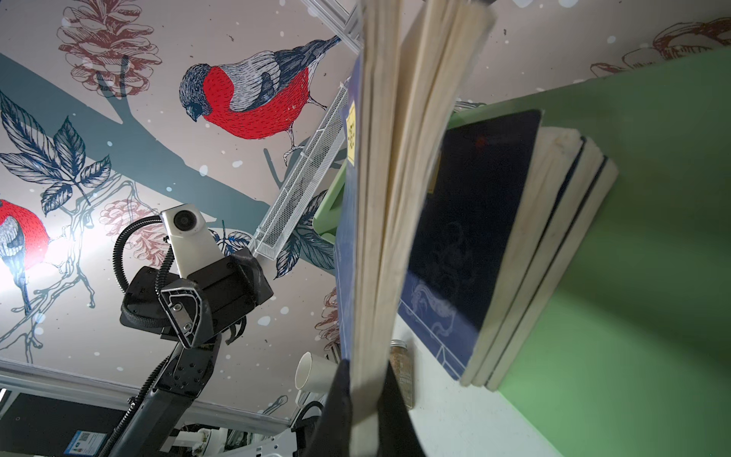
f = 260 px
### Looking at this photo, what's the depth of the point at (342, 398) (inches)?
Approximately 2.9in.

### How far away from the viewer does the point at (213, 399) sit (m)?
Approximately 0.740m.

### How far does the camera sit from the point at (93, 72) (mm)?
Approximately 517mm.

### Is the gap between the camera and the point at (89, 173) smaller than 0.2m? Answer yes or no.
No.

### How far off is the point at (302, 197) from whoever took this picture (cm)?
Approximately 65.1cm.

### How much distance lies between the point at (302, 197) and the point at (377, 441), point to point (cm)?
Approximately 61.1cm.

